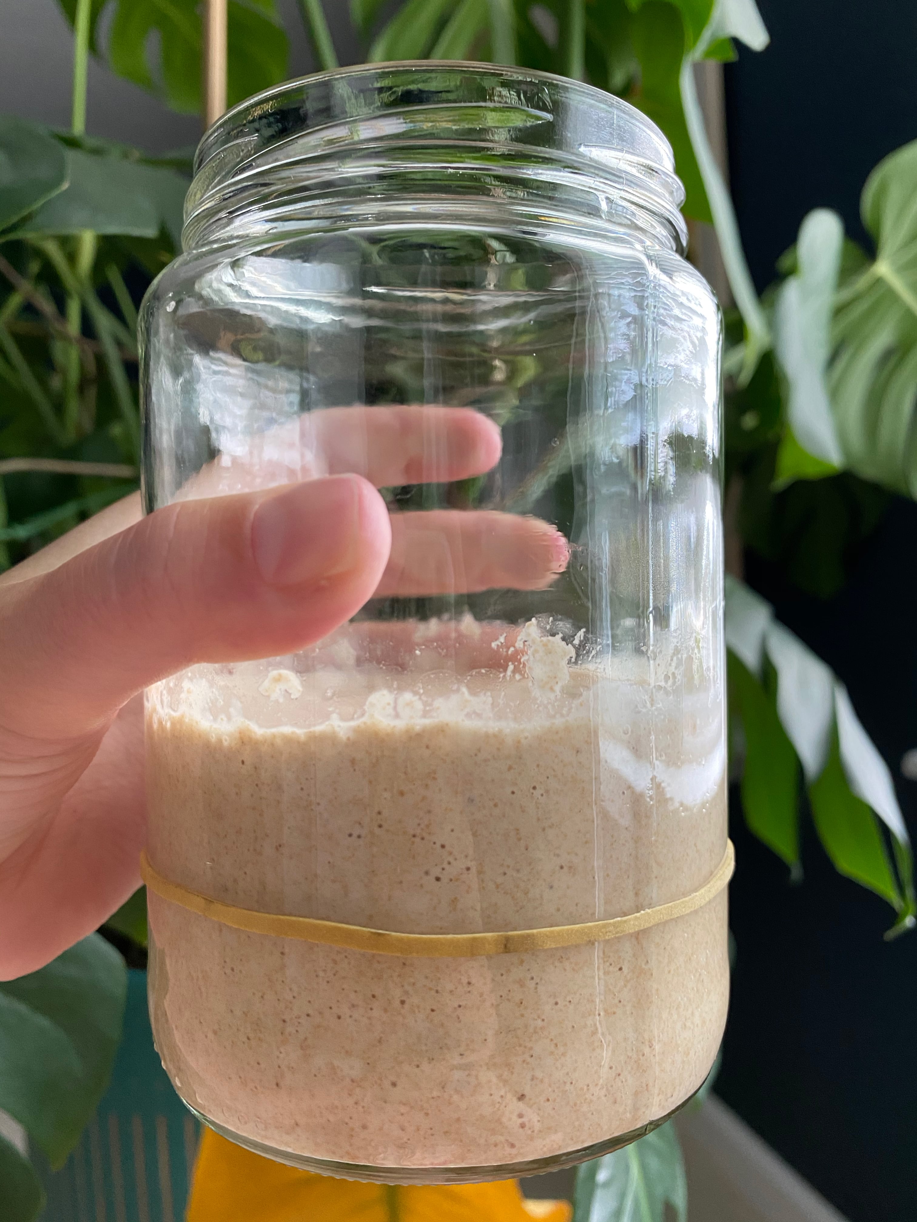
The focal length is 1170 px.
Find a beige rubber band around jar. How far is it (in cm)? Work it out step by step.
Position in the image: (434, 943)
Edge pixels: (150, 890), (703, 904)
Size in the image = √((703 - 150)² + (904 - 890)²) = 553 px
Actual size ≈ 7.6 cm
Depth = focal length · actual size / size in the image = 1170 · 7.6 / 553 = 16.1 cm
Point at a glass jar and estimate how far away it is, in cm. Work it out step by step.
Position in the image: (459, 637)
Edge pixels: (441, 64), (441, 1176)
Size in the image = 1176 - 64 = 1112 px
Actual size ≈ 17.0 cm
Depth = focal length · actual size / size in the image = 1170 · 17.0 / 1112 = 17.9 cm
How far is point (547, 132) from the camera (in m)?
0.182
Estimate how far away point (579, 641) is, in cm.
18.2
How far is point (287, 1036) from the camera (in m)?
0.166
